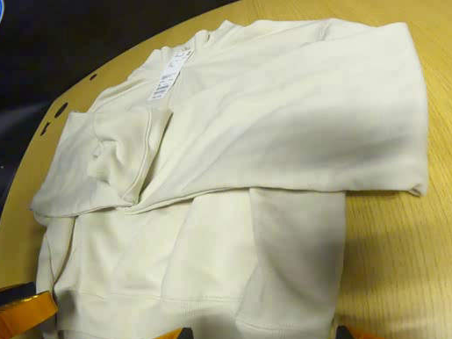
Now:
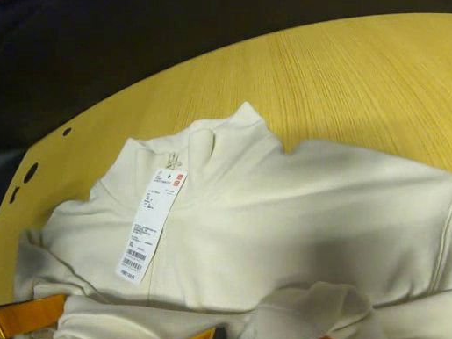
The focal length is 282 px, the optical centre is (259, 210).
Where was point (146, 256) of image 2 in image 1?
[167, 92]
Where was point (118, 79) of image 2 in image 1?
[140, 33]
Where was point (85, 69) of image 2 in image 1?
[118, 26]
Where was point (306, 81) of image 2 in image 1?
[262, 15]
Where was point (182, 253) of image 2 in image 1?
[189, 82]
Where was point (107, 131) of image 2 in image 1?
[134, 62]
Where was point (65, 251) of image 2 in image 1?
[107, 114]
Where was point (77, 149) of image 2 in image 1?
[110, 78]
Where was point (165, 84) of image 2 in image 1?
[175, 32]
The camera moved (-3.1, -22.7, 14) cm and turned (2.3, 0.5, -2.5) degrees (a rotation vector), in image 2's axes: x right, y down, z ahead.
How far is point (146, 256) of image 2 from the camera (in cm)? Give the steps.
Match in image 1: (167, 92)
Lens distortion: too large to triangulate
Estimated depth ≈ 22.2 cm
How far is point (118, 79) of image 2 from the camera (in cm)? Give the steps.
Match in image 1: (140, 33)
Lens distortion: too large to triangulate
Estimated depth ≈ 40.0 cm
